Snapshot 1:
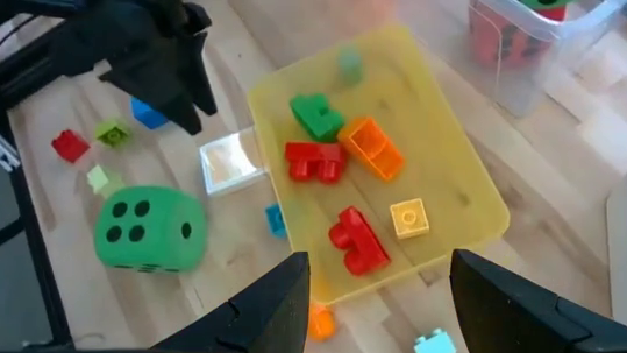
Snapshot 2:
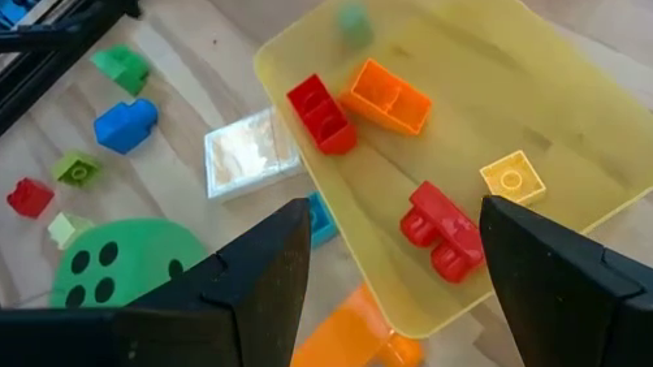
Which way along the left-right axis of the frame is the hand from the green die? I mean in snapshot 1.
Right

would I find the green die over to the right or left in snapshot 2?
Left

